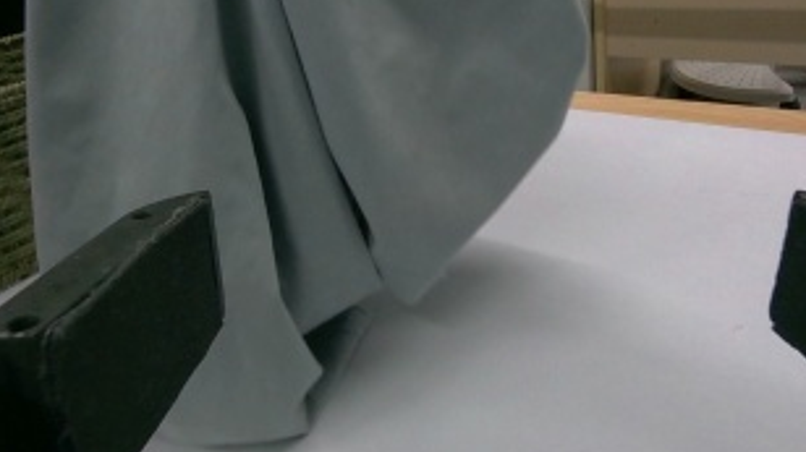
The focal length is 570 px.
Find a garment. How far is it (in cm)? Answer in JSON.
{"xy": [307, 40], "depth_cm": 19.4}
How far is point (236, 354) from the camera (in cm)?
22.1
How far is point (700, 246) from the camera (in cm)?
31.5
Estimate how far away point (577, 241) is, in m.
0.33
